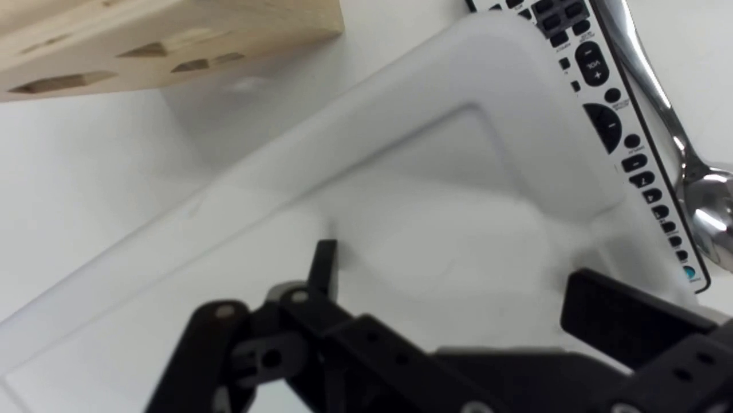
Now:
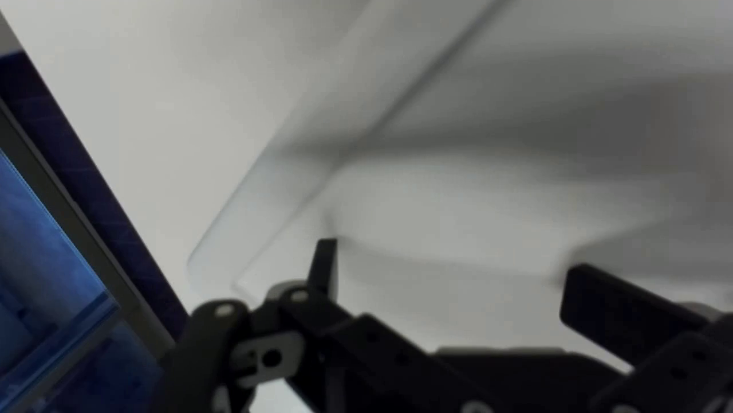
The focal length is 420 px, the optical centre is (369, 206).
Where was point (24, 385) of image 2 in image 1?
out of view
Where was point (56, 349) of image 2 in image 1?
out of view
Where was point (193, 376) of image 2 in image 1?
on the gripper
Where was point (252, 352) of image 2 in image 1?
on the gripper
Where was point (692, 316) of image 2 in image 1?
on the gripper
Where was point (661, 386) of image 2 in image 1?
on the gripper
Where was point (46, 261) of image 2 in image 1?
out of view
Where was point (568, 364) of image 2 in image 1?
on the gripper
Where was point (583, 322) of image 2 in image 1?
on the gripper
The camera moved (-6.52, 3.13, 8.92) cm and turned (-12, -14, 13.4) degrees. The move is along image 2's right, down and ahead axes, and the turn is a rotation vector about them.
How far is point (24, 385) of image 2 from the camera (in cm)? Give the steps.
Match in image 1: out of view, so can't triangulate
Estimated depth ≈ 196.8 cm
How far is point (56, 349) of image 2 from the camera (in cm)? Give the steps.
Match in image 1: out of view, so can't triangulate
Estimated depth ≈ 212.6 cm
